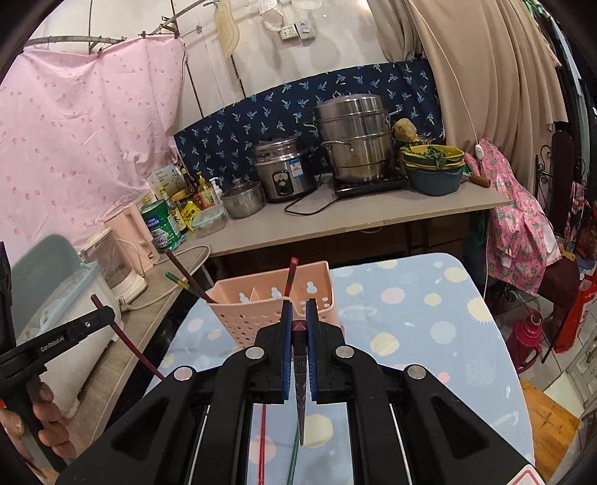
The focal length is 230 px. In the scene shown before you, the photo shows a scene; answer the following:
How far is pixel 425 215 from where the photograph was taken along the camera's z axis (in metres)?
0.605

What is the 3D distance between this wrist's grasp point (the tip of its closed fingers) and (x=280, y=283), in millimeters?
235

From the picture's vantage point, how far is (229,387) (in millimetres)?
57

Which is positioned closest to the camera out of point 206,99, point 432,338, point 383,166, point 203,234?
point 432,338

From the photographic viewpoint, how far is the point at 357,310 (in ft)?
1.382

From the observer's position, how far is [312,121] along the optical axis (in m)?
1.011

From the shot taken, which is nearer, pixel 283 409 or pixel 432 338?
pixel 283 409

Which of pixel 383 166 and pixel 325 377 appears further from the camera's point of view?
pixel 383 166

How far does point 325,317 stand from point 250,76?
128.0 centimetres

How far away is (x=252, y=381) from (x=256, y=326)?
0.277 metres

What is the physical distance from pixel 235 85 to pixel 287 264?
1030 millimetres

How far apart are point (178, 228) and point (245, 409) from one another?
101.0cm

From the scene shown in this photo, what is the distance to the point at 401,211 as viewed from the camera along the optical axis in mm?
647

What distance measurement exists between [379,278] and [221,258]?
64.8cm

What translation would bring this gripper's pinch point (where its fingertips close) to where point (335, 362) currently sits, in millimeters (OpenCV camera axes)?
(11, 2, -57)

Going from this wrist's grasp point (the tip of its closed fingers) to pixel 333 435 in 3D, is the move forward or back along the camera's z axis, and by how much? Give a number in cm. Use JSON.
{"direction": "forward", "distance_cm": 10.5}

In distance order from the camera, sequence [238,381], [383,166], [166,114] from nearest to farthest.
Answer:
[238,381] → [383,166] → [166,114]

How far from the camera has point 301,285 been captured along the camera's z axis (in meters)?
0.359

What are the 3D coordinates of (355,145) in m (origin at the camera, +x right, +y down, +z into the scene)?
(0.189, -0.359, 0.715)

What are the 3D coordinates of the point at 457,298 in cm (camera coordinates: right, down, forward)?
(29.6, 8.9, 35.8)

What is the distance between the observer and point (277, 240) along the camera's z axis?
27.43 inches

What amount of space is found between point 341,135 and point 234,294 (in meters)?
0.636

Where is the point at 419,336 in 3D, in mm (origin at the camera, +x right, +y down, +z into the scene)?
(197, 141, 326)

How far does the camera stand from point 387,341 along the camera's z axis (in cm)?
34.1

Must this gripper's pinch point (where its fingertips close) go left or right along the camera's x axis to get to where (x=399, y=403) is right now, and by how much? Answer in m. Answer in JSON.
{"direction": "right", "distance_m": 0.032}

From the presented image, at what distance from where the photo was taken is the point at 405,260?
0.501 metres
